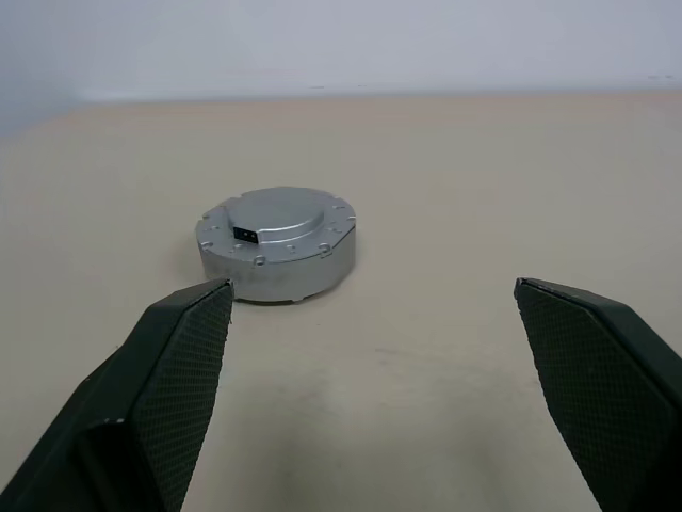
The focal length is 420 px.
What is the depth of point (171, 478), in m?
0.064
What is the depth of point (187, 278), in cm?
24.6
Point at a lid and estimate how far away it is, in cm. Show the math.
Position in the image: (278, 239)
Edge pixels: (197, 244), (355, 244)
Size in the image = 355 − 197 = 158 px
Actual size ≈ 8.5 cm
Depth = focal length × actual size ÷ size in the image = 420 × 8.5 ÷ 158 = 22.6 cm
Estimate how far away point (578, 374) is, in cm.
7.5
